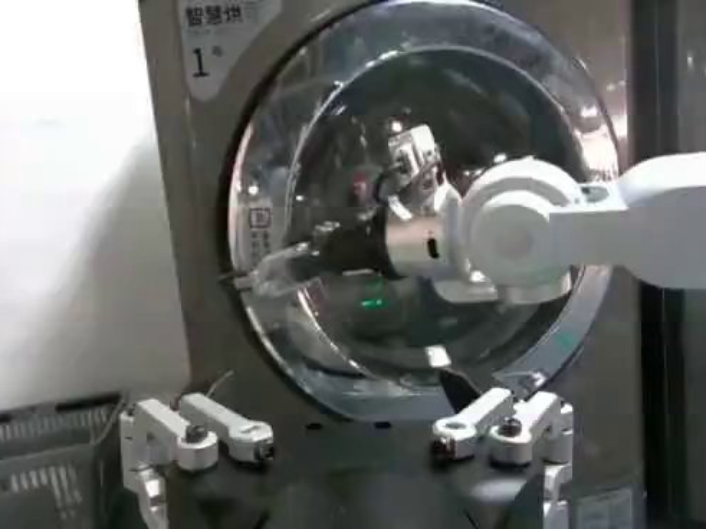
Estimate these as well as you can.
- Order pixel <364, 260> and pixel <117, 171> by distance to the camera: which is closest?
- Pixel <364, 260>
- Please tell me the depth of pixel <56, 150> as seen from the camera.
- 1304 mm
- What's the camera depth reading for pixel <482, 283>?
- 416 mm
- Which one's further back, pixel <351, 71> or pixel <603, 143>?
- Pixel <603, 143>
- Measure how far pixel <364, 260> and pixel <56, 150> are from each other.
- 1261 mm
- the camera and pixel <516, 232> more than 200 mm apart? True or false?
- True
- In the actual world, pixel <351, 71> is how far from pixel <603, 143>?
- 376 mm
